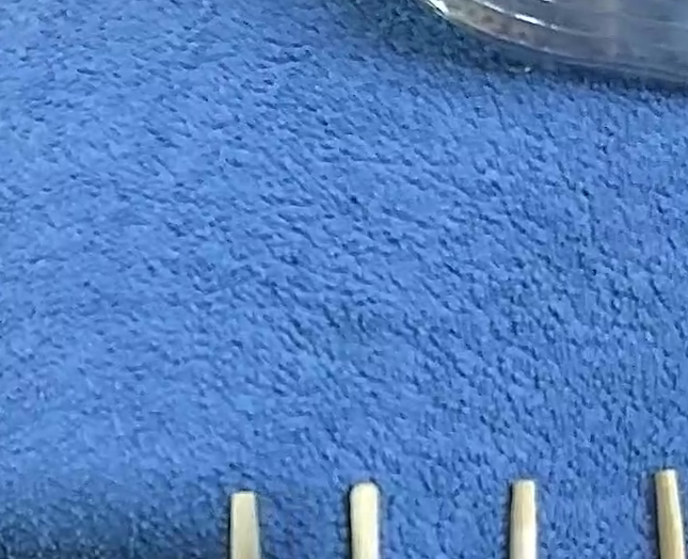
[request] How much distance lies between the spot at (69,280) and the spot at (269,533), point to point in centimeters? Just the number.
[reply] 7.1
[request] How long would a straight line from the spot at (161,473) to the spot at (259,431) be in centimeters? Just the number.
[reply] 2.1
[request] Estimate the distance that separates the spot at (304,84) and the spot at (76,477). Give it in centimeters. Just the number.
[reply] 11.2
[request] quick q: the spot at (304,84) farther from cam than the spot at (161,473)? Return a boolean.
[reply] True
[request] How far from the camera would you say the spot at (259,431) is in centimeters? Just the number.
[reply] 12.7
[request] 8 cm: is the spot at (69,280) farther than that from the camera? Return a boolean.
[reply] True
